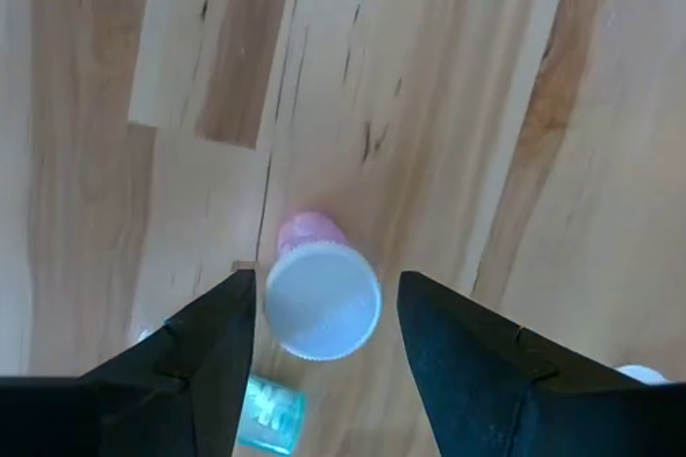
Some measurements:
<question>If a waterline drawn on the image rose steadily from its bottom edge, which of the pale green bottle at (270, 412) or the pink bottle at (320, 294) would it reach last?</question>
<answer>the pink bottle</answer>
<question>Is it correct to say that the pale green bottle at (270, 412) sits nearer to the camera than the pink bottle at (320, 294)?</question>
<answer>no</answer>
